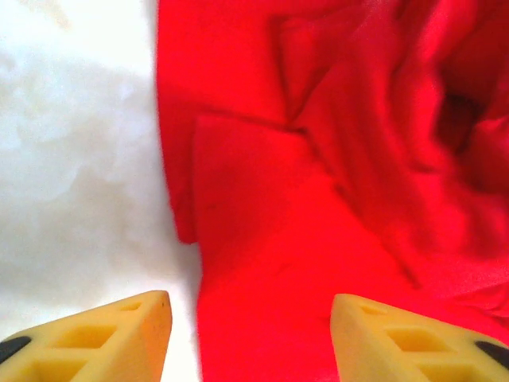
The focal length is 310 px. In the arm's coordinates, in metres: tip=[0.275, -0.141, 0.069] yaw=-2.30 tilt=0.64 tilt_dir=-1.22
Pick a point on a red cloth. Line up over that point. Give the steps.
Red cloth: at (370, 194)
Going straight down, the gripper lands at: (217, 281)
Error right in the image ≈ 0.058 m
Error up in the image ≈ 0.037 m
Image right, in the arm's axes = (cos(yaw), sin(yaw)) = (cos(-2.30), sin(-2.30)) = (-0.666, -0.746)
Image up, in the arm's axes = (-sin(yaw), cos(yaw)) = (0.746, -0.666)
Move = error right × image right + error up × image up = 0.058 × (-0.666, -0.746) + 0.037 × (0.746, -0.666) = (-0.011, -0.068) m
Target = tip + move = (0.275, -0.141) + (-0.011, -0.068) = (0.264, -0.209) m
Distance to move = √((-0.011)² + (-0.068)²) = 0.069 m
Lined up to begin with (within 0.02 m)? 0.069 ≥ 0.02, so no
